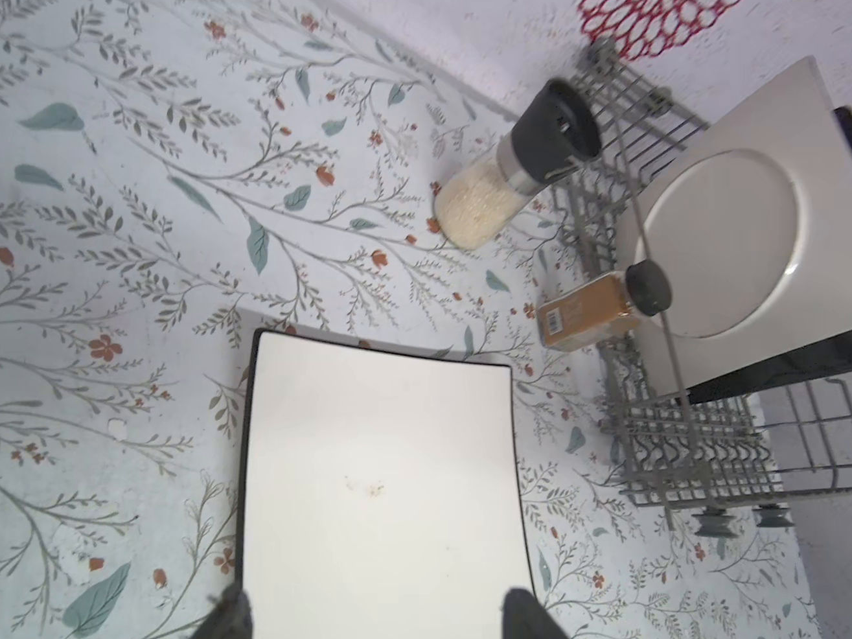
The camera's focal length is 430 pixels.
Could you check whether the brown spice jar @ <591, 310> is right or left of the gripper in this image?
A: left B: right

B

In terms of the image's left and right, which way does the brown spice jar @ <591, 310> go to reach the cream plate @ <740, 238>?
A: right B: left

A

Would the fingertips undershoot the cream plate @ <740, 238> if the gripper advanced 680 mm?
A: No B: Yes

A

